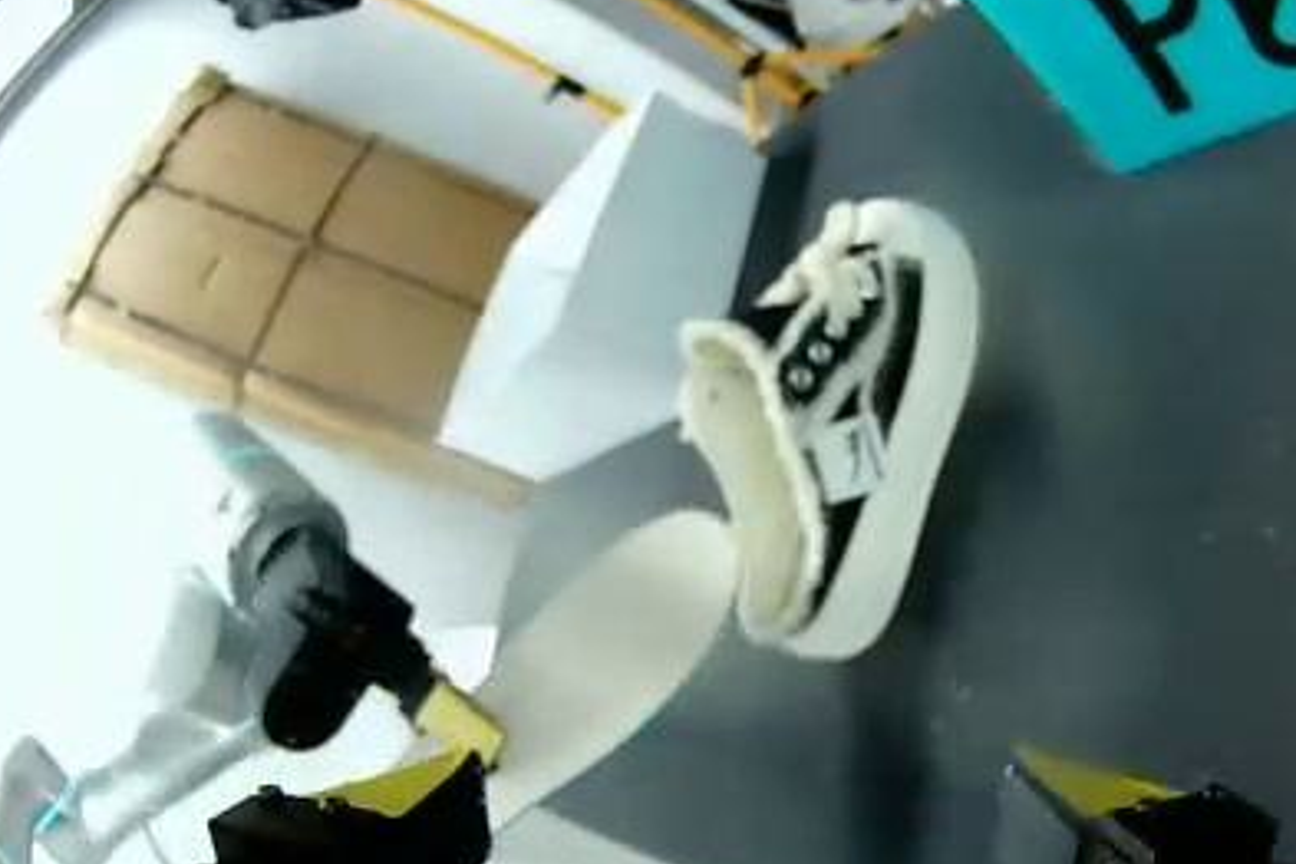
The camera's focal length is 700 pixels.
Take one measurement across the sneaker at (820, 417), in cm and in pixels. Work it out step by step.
Real span ≈ 13.7 cm
Edges: (686, 374), (940, 457)
Apparent span = √((940 - 686)² + (457 - 374)²) = 267 px
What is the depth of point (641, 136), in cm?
55.5
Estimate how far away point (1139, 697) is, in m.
0.221
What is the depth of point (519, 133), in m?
1.817
